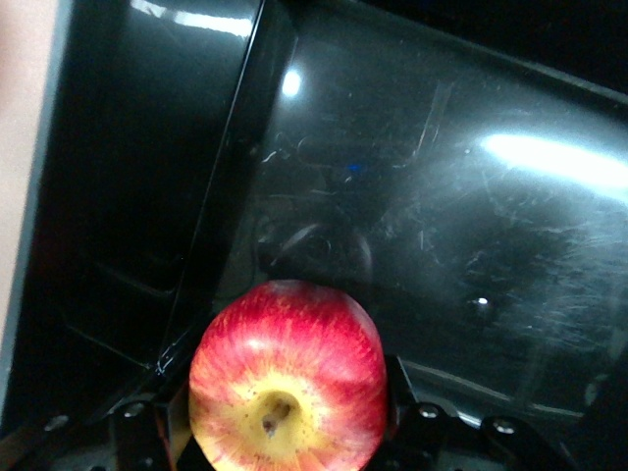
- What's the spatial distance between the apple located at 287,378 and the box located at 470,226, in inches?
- 4.6in
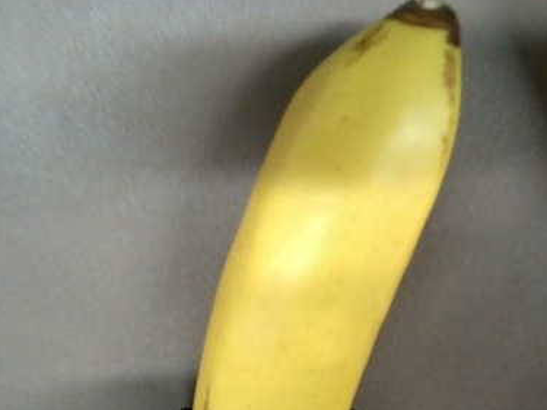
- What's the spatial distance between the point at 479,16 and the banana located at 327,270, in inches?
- 3.0in
